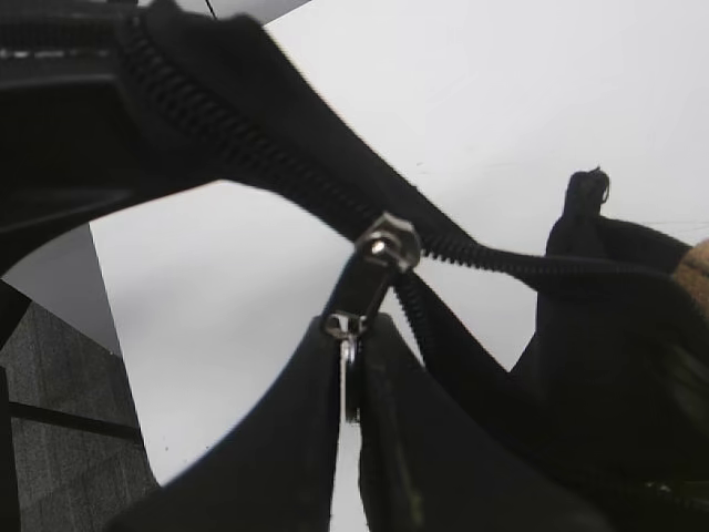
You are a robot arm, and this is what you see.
Is point x=605, y=81 farther from the camera than point x=308, y=17, or is it the other way around?
1: point x=605, y=81 2: point x=308, y=17
Answer: 2: point x=308, y=17
Tell me the distance from the viewpoint to point x=112, y=302.
1: 0.439m 2: 0.930m
Answer: 1: 0.439m
How far is point x=308, y=17 located from point x=112, y=302?
1: 0.350m 2: 0.688m
Answer: 1: 0.350m
What's the distance to point x=384, y=341 from the camera position?
1: 0.223m 2: 0.103m
Answer: 2: 0.103m
Can you tell how far point x=50, y=351 is from the camera?
1: 0.731m 2: 3.455m 3: 2.059m 4: 1.227m
Answer: 4: 1.227m
